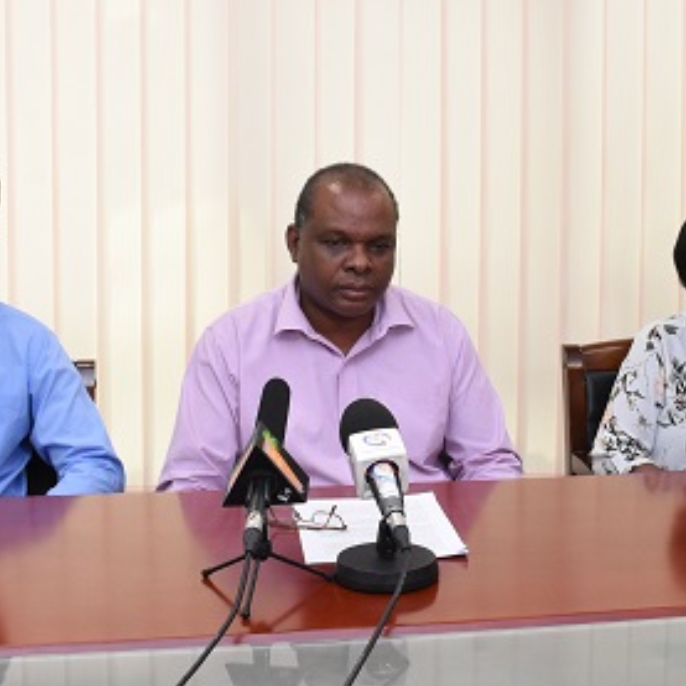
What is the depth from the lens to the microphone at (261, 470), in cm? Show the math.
Opposite edges: (280, 378), (260, 561)
Real size across the line of sight ≈ 23.0 cm
Apparent size = √((280 − 260)² + (561 − 378)²) = 184 px
Focal length ≈ 1320 px
Distance from the camera = focal length × real size / apparent size = 1320 × 23.0 / 184 = 165.0 cm
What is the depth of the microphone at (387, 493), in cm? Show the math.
Opposite edges: (372, 398), (372, 594)
Real size across the line of sight ≈ 24.2 cm
Apparent size = 594 − 398 = 196 px
Distance from the camera = focal length × real size / apparent size = 1320 × 24.2 / 196 = 163.0 cm
